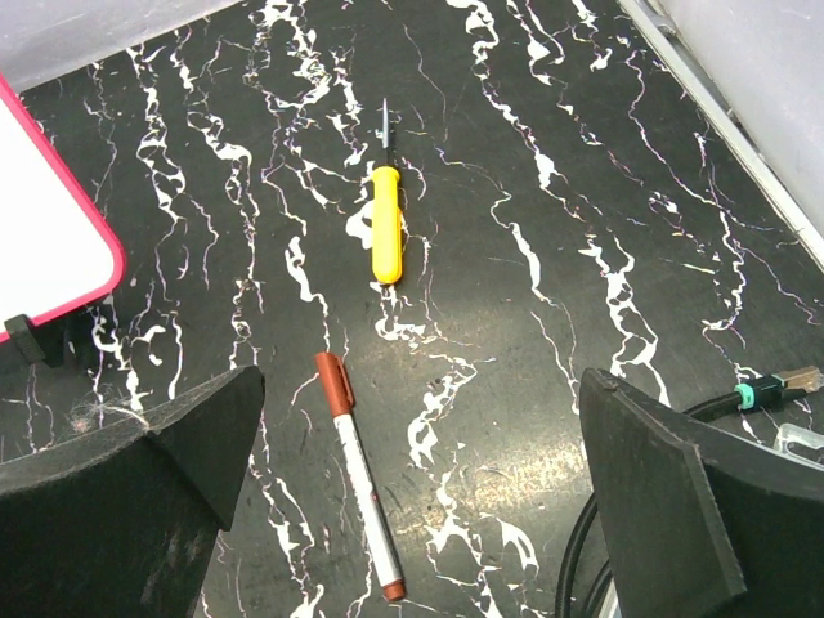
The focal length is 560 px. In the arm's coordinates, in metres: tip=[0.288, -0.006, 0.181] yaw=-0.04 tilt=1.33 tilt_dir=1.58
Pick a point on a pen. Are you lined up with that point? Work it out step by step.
Pen: at (330, 366)
Spot straight below the gripper: (493, 482)
Offset right in the picture ≈ -0.092 m
Offset up in the picture ≈ 0.068 m
Picture right, in the arm's axes = (cos(yaw), sin(yaw)) = (cos(-0.04), sin(-0.04)) = (0.999, -0.040)
Picture up, in the arm's axes = (-sin(yaw), cos(yaw)) = (0.040, 0.999)
Move = offset right * picture right + offset up * picture up = -0.092 * (0.999, -0.040) + 0.068 * (0.040, 0.999) = (-0.089, 0.072) m
Goal = tip + move = (0.288, -0.006) + (-0.089, 0.072) = (0.199, 0.066) m
Distance to move = sqrt((-0.089)^2 + 0.072^2) = 0.114 m
Lined up (within 0.02 m)? 0.114 >= 0.02, so no
